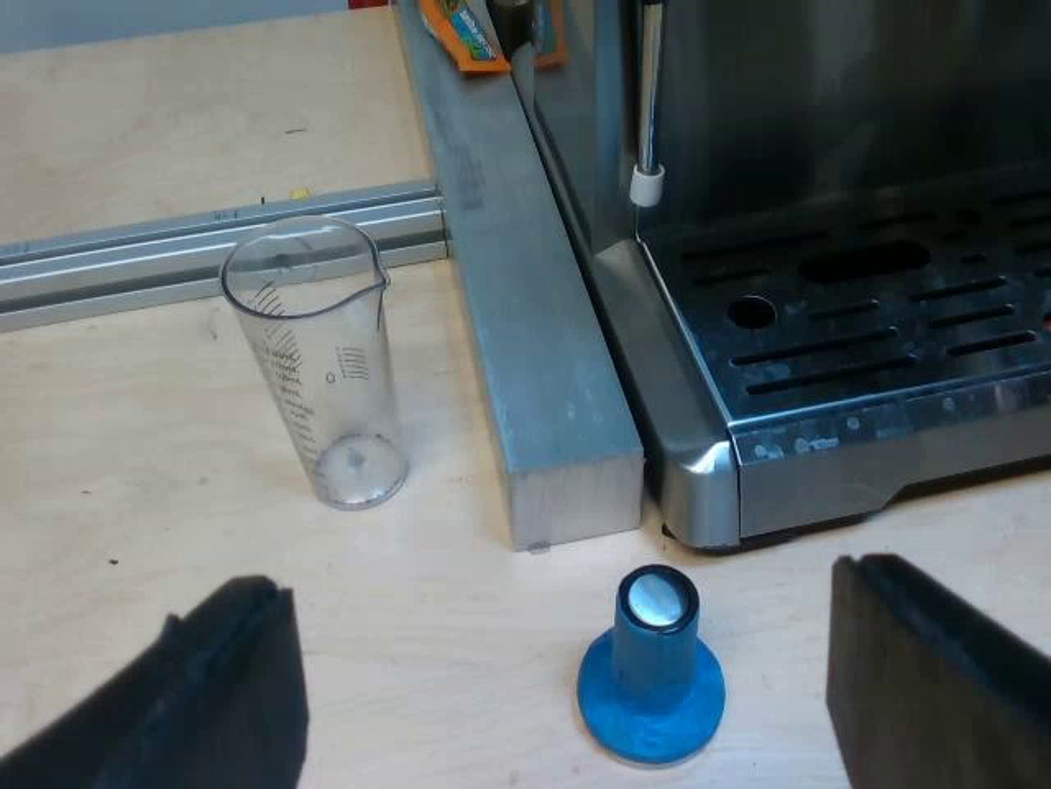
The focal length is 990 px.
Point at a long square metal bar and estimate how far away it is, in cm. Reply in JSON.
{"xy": [526, 313], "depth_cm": 40.6}
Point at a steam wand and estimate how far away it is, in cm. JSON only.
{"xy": [647, 117], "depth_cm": 38.0}
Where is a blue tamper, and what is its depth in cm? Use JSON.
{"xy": [652, 674], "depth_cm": 30.8}
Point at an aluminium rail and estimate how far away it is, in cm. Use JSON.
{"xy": [165, 253], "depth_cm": 47.9}
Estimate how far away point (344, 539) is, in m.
0.397
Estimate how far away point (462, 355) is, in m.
0.463
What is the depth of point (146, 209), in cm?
54.4
